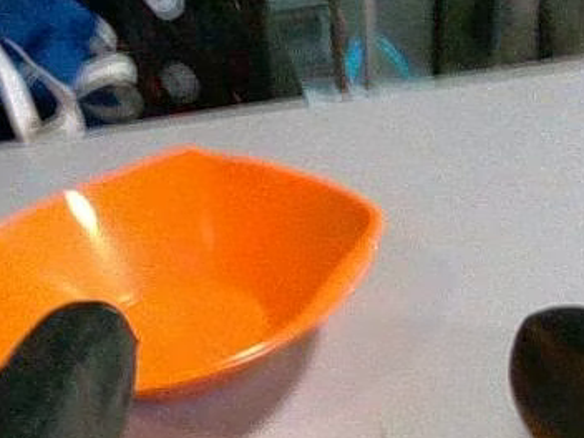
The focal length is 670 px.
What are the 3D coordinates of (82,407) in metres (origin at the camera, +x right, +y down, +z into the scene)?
(-0.024, 0.021, 0.073)

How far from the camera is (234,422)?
0.893ft

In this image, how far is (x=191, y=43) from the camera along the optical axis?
91.1 centimetres

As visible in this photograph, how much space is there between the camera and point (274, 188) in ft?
1.150

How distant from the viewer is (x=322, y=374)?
292 millimetres

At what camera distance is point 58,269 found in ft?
1.106

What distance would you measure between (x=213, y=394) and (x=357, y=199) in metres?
0.110

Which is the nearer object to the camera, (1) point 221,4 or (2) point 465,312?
(2) point 465,312

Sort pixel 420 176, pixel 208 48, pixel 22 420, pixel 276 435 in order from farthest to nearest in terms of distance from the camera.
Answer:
pixel 208 48 → pixel 420 176 → pixel 276 435 → pixel 22 420

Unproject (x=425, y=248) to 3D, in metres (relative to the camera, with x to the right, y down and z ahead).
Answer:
(0.074, 0.017, 0.375)

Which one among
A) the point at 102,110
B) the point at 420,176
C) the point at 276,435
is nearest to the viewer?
the point at 276,435

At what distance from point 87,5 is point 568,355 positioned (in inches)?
35.19

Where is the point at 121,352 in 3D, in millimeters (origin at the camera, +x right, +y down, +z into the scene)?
(-24, 18, 91)

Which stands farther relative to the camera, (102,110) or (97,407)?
(102,110)

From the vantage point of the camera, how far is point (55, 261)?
338 millimetres

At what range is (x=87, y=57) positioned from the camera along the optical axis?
79.6 centimetres

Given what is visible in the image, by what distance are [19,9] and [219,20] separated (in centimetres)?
28.8

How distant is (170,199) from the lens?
371mm

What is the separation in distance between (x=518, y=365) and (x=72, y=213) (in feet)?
0.972

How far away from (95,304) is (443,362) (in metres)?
0.226

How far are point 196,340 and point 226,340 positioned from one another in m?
0.015

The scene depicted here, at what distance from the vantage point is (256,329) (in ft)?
1.040

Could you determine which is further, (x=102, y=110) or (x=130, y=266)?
(x=102, y=110)
